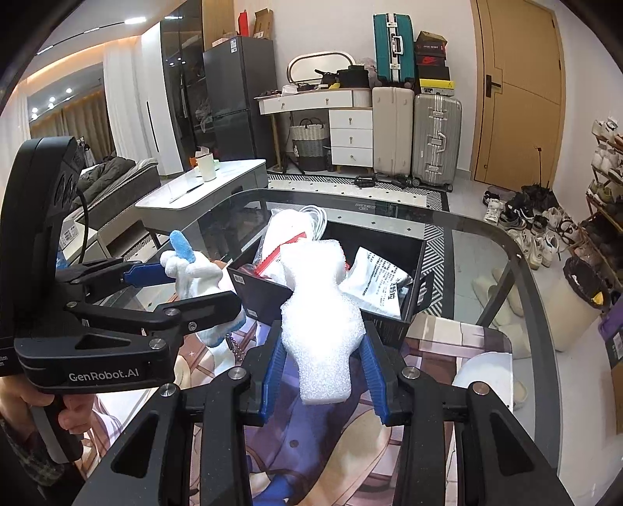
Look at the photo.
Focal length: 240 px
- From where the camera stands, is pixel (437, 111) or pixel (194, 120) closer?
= pixel (437, 111)
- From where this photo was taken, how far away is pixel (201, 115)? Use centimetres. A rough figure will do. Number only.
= 192
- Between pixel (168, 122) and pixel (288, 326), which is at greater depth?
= pixel (168, 122)
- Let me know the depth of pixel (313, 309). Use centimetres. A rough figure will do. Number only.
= 11
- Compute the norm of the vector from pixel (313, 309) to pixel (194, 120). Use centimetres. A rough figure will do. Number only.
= 289
